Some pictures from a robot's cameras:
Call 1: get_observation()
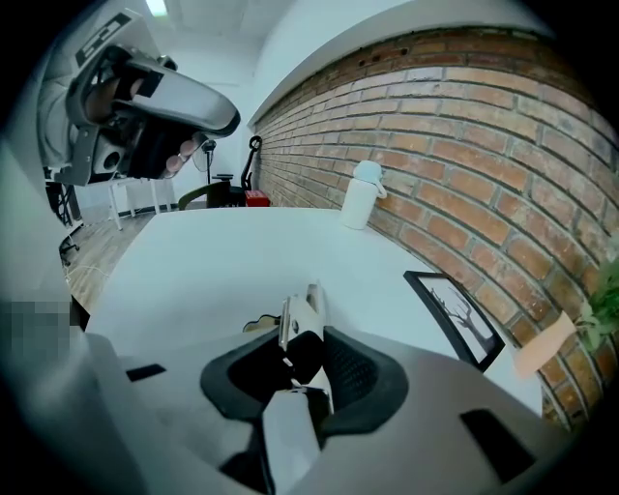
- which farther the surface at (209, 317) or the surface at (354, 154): surface at (354, 154)
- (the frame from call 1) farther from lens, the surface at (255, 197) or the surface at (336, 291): surface at (255, 197)
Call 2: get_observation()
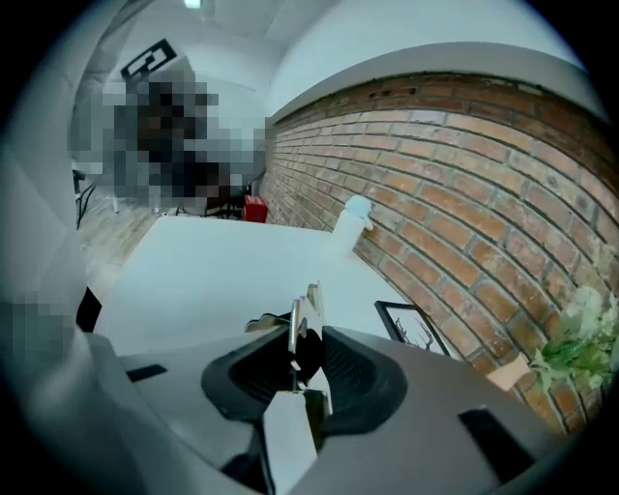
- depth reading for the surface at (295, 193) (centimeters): 92.5
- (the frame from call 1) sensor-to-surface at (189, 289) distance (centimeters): 14.0
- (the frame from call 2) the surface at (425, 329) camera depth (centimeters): 24.9
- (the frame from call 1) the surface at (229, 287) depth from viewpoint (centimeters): 15.7
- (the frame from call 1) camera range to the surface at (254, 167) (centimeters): 185.4
